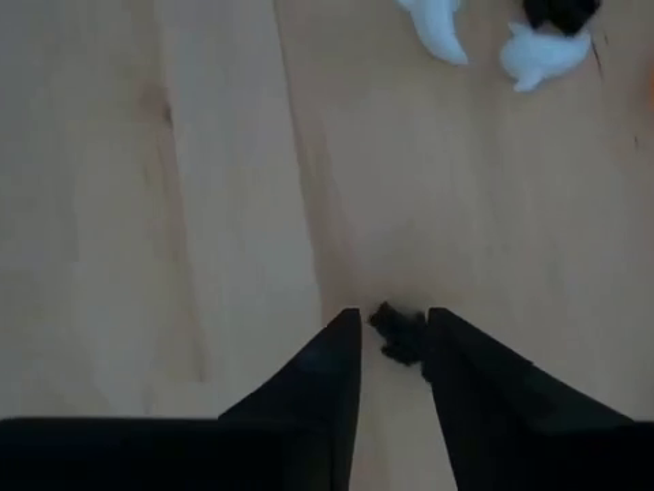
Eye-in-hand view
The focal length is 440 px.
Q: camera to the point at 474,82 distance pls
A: 15.1cm.
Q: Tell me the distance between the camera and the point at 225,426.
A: 3.6cm.
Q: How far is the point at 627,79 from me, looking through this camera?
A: 14.2cm.
